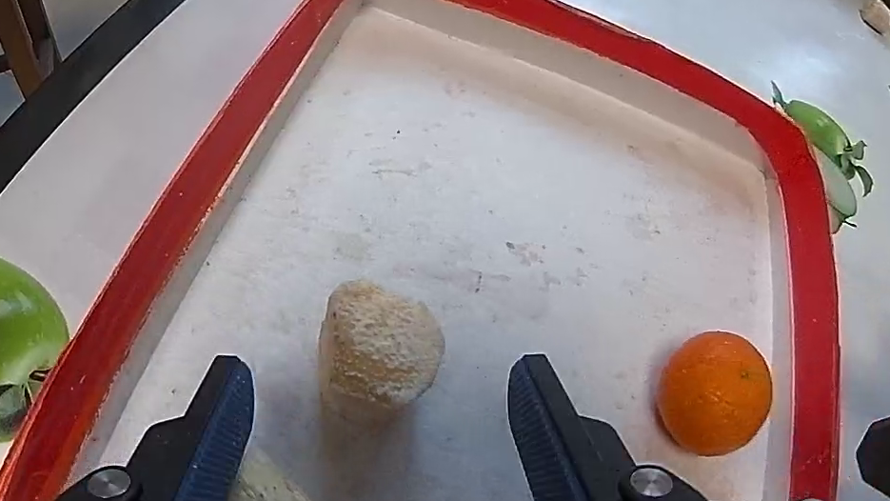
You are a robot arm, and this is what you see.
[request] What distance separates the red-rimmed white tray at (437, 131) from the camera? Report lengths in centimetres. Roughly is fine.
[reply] The red-rimmed white tray at (437, 131) sits about 20 centimetres away.
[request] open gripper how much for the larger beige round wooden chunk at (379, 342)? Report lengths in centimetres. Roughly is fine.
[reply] I'd say 3 centimetres.
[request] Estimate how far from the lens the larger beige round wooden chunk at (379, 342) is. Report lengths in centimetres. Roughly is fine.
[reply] Close to 13 centimetres.
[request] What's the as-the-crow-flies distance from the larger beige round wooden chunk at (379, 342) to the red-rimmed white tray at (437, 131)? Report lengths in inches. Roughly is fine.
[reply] My estimate is 4 inches.
